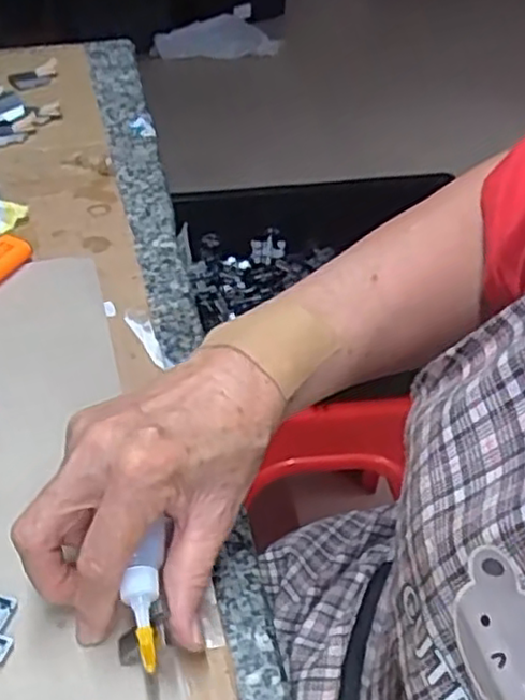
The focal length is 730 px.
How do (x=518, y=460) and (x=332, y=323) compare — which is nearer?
(x=518, y=460)

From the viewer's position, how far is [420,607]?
24.2 centimetres

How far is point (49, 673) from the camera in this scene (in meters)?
0.282

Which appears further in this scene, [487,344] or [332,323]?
[332,323]

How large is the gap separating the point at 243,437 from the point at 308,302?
0.279 ft

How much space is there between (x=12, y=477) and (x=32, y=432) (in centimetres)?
3.2

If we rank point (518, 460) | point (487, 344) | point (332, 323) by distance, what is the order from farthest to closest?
point (332, 323), point (487, 344), point (518, 460)

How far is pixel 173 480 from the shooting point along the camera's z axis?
28.2 centimetres

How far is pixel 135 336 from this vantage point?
1.473 ft

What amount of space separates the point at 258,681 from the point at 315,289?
7.32 inches

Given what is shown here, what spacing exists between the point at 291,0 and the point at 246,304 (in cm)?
217.2

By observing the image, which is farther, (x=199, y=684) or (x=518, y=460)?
(x=199, y=684)

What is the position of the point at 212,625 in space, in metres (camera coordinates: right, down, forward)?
(-0.022, 0.123, 0.311)

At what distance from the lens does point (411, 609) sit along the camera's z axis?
0.819 ft

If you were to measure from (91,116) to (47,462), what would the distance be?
41.8cm

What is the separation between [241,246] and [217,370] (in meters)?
0.615

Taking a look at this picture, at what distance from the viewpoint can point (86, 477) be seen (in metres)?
0.282

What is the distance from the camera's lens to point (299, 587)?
1.379ft

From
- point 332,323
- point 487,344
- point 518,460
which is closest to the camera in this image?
point 518,460

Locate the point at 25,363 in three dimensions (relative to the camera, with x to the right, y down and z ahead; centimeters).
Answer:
(-14.1, 0.8, 42.2)

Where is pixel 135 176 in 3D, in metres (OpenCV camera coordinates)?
(-0.106, -0.137, 0.613)

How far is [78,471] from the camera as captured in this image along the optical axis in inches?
11.10

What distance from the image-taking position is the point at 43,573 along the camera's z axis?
283 millimetres
